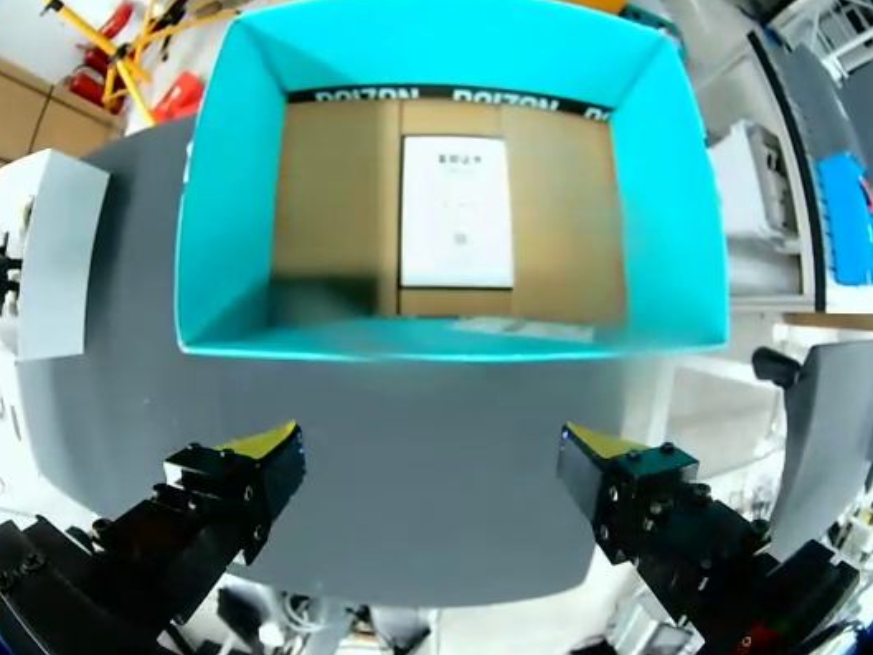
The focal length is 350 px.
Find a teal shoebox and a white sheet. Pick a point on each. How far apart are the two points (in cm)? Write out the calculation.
Teal shoebox: at (451, 33), depth ≈ 24.0 cm
White sheet: at (454, 213), depth ≈ 34.7 cm
Difference across the image ≈ 14.8 cm
Depth difference = 34.7 − 24.0 = 10.7 cm
Straight-line distance = √(difference across the image² + depth difference²) = √(14.8² + 10.7²) = 18.3 cm
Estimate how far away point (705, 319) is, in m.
0.220
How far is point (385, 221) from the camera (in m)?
0.346
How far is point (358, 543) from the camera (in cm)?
34.9
